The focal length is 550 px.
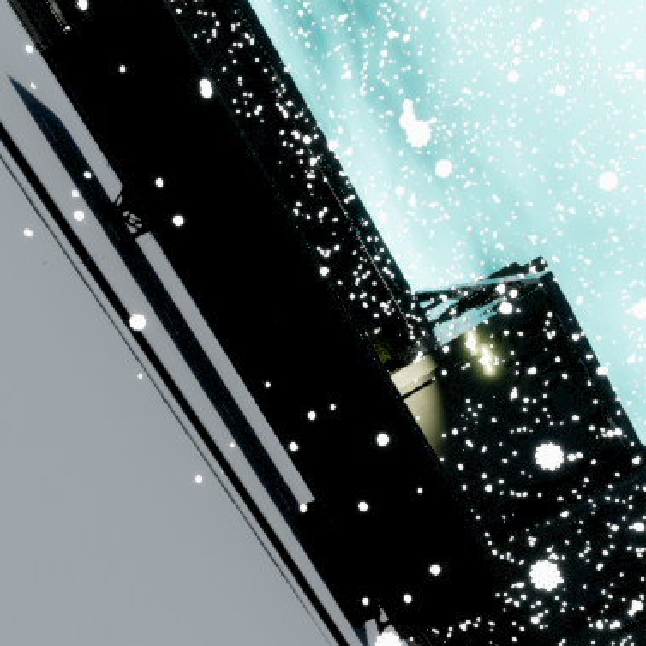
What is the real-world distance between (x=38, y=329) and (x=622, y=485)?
3335cm

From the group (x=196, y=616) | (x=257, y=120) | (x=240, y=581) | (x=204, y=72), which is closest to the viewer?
(x=196, y=616)

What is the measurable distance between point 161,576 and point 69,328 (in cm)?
387

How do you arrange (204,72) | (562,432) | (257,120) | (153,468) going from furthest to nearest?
(257,120), (562,432), (204,72), (153,468)

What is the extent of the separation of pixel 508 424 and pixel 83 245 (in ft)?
94.0

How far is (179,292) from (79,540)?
1390cm

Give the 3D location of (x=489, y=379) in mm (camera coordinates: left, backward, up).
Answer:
(-9555, -32903, -3534)

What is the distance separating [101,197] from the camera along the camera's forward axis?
45.4 feet

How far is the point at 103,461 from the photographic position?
20.6 ft

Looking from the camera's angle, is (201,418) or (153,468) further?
(201,418)

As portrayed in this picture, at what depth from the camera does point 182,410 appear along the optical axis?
1032 centimetres

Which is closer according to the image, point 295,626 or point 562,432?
point 295,626

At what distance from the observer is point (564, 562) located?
3342 cm

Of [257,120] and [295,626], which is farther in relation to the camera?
[257,120]

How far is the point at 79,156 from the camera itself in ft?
46.6

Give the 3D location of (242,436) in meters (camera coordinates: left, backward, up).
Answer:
(2.00, -13.06, -2.81)

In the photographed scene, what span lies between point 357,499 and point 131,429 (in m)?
6.30

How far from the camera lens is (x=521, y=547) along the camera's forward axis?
1230 inches

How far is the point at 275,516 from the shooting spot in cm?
1145

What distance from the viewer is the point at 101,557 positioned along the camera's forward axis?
5.04 metres

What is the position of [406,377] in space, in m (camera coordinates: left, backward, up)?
(-4.73, -32.13, -3.37)

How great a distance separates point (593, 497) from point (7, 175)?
32.9 metres

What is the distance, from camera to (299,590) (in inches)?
415
